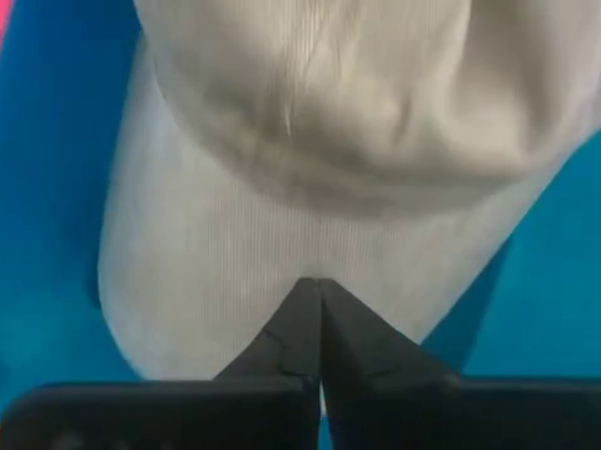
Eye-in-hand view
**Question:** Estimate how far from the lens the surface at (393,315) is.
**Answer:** about 13.4 centimetres

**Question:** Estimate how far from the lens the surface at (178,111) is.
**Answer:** about 11.8 centimetres

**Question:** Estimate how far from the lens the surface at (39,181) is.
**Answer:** about 12.5 centimetres

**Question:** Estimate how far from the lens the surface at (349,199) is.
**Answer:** about 12.4 centimetres

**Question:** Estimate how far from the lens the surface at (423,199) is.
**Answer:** about 12.5 centimetres

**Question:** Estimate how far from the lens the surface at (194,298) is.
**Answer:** about 13.4 centimetres

